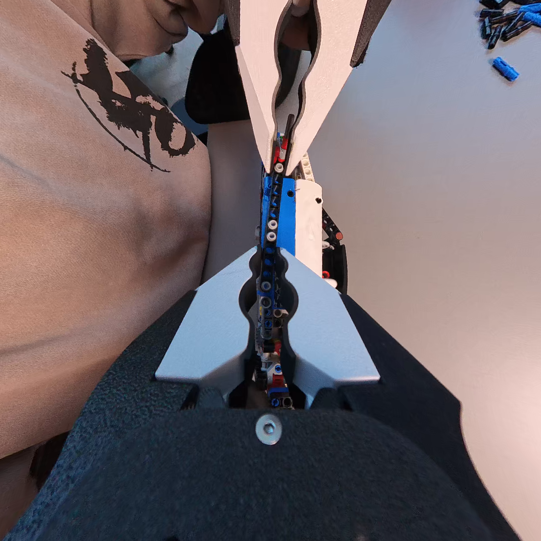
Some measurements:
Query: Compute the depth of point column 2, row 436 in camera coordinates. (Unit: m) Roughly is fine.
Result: 0.17
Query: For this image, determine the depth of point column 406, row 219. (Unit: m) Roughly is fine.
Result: 0.21
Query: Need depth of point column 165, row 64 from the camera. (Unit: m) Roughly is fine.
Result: 1.51
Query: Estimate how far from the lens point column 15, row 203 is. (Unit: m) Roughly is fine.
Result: 0.17
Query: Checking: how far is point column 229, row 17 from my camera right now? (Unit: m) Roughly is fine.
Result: 0.11
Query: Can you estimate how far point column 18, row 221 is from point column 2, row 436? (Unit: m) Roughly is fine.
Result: 0.16
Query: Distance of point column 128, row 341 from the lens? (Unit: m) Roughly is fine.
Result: 0.24
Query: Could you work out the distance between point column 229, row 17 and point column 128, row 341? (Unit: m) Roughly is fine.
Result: 0.27
